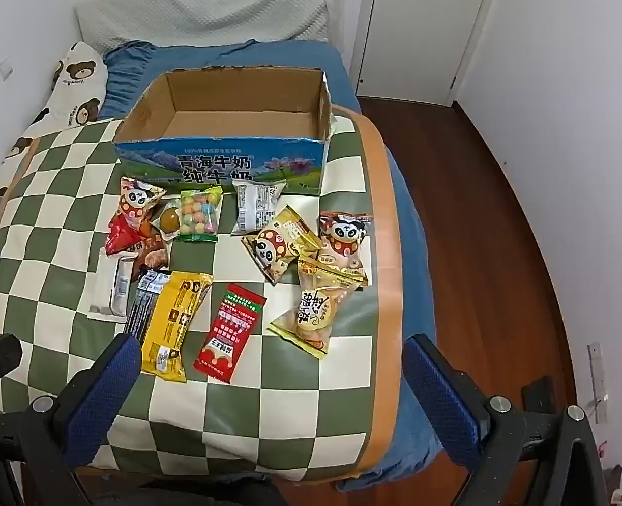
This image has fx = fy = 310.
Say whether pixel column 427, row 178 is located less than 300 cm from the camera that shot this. yes
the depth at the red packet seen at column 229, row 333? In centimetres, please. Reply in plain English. That's 41.5 cm.
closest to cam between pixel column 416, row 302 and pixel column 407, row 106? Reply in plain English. Looks like pixel column 416, row 302.
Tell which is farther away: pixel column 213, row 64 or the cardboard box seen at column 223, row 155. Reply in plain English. Pixel column 213, row 64 is the farther one.
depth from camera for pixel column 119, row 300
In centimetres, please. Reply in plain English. I'd estimate 41.0 cm.
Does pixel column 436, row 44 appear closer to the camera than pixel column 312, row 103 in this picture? no
